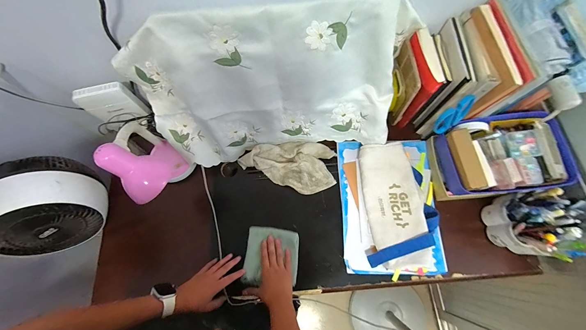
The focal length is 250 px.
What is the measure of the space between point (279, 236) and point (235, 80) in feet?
1.357

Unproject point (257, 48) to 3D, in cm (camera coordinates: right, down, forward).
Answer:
(-7.9, -25.8, 54.8)

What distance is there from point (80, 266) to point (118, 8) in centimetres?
73.3

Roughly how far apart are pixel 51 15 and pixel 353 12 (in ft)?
2.203

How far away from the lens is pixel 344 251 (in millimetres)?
658

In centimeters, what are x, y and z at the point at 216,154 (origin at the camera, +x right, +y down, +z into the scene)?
(-22.6, -3.0, 73.1)

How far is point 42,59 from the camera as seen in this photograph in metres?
0.657

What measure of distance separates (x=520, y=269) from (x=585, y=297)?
15.1cm

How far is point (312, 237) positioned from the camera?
0.690m

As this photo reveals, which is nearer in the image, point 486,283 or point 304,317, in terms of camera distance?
point 486,283

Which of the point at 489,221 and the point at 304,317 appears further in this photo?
the point at 304,317

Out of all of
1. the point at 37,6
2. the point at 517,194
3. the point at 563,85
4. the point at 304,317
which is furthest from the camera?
the point at 304,317

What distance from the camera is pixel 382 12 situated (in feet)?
1.655

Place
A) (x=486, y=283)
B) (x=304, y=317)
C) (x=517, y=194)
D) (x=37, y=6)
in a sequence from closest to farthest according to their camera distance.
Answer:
(x=37, y=6), (x=517, y=194), (x=486, y=283), (x=304, y=317)

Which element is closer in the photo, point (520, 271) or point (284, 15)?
point (284, 15)

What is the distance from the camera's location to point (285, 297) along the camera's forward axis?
1.835 feet

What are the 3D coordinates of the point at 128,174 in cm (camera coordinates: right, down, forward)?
(-33.1, 1.9, 49.8)

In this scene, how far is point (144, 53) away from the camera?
556 mm

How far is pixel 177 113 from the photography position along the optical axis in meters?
0.691

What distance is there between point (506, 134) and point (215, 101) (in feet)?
2.369

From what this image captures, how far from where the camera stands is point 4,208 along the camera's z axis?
51.1cm

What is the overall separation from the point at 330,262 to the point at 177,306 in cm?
37.2

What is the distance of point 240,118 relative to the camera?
663 mm
